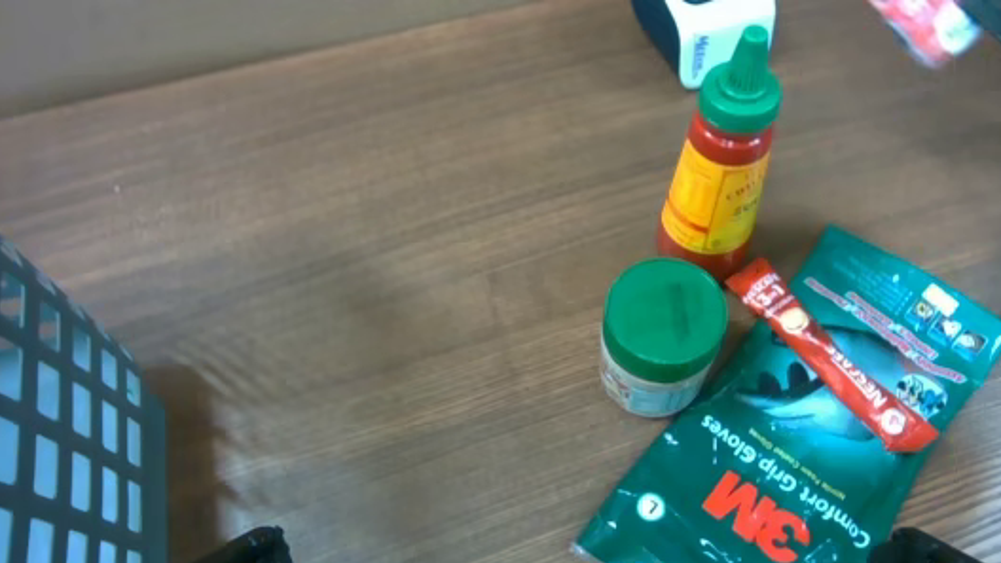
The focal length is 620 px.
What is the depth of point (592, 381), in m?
0.399
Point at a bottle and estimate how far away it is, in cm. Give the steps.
Position in the image: (709, 211)
Edges: (686, 138), (766, 161)
Size in pixels = sqrt((766 - 686)^2 + (161 - 138)^2) = 83 px
True size: about 4.5 cm
Depth = focal length * true size / size in pixels = 620 * 4.5 / 83 = 33.6 cm
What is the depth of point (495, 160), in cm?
48.5
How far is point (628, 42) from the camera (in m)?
0.547
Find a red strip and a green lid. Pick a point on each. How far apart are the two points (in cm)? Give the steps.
Red strip: pixel (895, 423), depth: about 37.0 cm
Green lid: pixel (668, 311), depth: about 32.7 cm
Gap in the image plane: about 15.7 cm
Depth gap = 37.0 - 32.7 = 4.3 cm
Straight-line distance = sqrt(gap in the image plane^2 + depth gap^2) = sqrt(15.7^2 + 4.3^2) = 16.3 cm
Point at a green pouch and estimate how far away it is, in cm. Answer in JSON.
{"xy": [738, 524], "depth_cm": 34.4}
